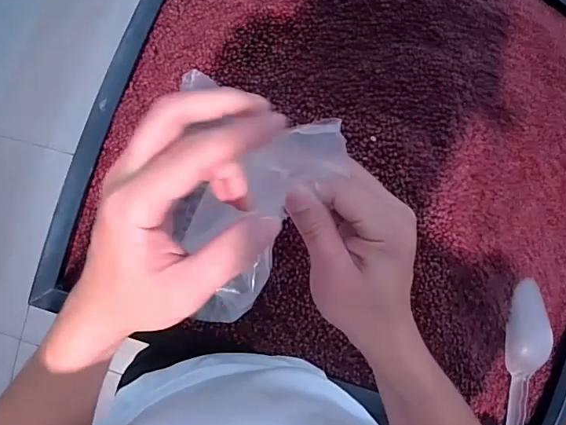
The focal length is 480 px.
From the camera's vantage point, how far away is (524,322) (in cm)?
63.3

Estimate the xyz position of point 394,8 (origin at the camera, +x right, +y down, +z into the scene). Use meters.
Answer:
(0.129, -0.240, 0.507)

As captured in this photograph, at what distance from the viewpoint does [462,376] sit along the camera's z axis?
2.080ft

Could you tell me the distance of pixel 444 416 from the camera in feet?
1.05

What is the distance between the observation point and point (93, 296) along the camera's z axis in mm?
242

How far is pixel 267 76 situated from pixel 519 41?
0.38 m

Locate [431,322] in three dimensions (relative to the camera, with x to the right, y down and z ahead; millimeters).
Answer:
(190, 130, 579)

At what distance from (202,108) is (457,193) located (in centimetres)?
39.5

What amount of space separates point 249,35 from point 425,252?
1.071 feet

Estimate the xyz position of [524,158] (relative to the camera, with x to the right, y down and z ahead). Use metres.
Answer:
(0.347, -0.098, 0.636)

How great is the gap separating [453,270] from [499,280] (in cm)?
9.0

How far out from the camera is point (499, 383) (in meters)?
0.65

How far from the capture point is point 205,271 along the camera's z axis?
23.2cm

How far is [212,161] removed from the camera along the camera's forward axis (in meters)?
0.22

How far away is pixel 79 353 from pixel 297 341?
36.4 centimetres

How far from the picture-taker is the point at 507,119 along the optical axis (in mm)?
602

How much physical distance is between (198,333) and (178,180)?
0.38 meters

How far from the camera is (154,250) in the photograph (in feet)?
0.75
